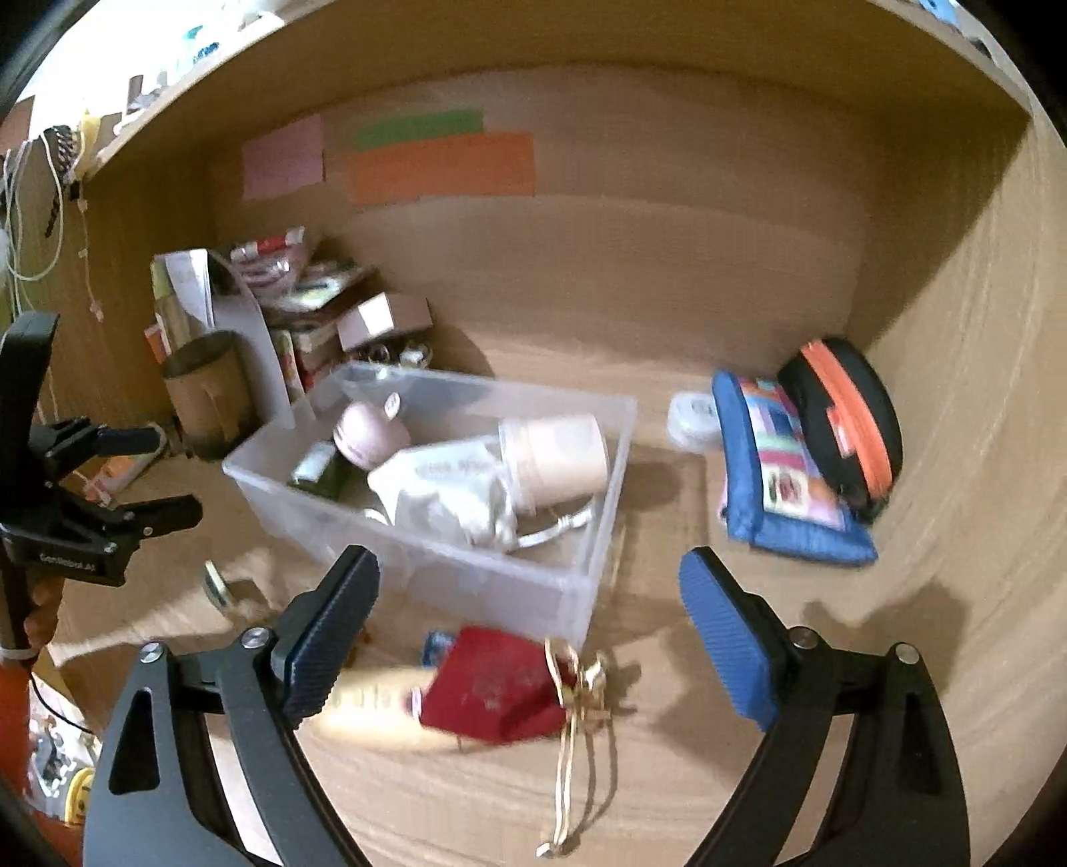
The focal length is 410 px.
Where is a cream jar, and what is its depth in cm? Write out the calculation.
Location: (557, 457)
Edges: (507, 469), (605, 442)
Size in pixels = √((605 − 507)² + (469 − 442)²) = 102 px
Real size ≈ 6.4 cm
Depth = focal length × real size ÷ size in pixels = 410 × 6.4 ÷ 102 = 25.7 cm
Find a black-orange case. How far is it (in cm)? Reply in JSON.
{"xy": [847, 419], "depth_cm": 21.1}
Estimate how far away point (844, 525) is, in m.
0.217
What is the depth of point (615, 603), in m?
0.239
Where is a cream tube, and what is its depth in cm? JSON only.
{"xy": [374, 717], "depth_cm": 15.4}
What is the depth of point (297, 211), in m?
0.372
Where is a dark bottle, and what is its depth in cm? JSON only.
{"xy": [320, 470], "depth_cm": 27.6}
